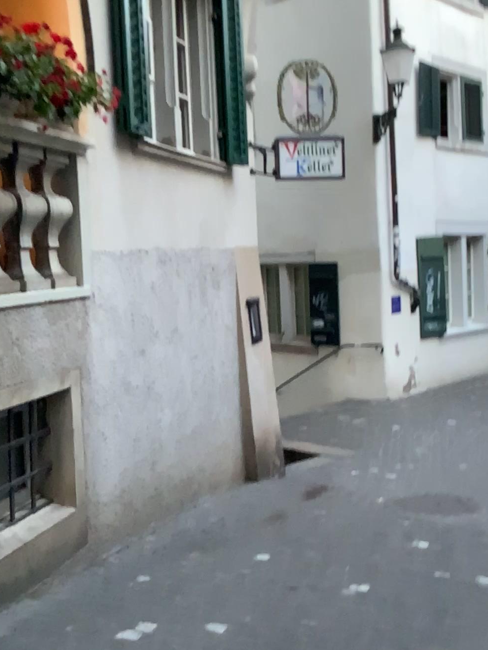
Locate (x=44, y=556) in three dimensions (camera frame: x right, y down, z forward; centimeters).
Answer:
(-104, 121, 420)

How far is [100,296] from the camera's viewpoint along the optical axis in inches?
190

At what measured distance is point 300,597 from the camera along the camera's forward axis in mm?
4045

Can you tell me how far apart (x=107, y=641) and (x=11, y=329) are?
1526 millimetres

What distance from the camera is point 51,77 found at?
3841 mm

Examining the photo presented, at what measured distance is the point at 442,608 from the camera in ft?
13.0

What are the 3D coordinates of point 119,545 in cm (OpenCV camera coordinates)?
(-76, 133, 484)

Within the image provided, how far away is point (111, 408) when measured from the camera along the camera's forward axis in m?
4.89

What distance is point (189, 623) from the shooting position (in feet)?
12.1

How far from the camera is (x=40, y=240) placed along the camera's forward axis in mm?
4265

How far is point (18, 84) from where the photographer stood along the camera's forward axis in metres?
3.64

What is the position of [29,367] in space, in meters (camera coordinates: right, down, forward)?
(-1.10, 0.21, 4.08)

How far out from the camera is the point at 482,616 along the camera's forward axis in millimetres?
3878
